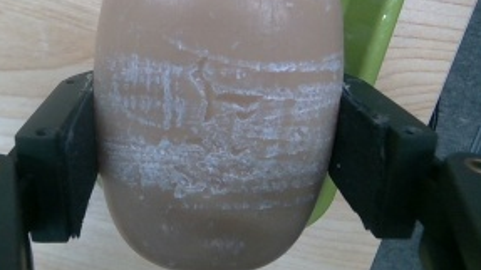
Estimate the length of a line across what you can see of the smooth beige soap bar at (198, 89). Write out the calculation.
Physical size: about 5.2 cm
Endpoints: (96, 89), (341, 89)
Size in pixels = 341 - 96 = 245 px
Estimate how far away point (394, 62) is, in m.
0.160
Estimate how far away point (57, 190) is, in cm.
6.6
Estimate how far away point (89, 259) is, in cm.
17.7
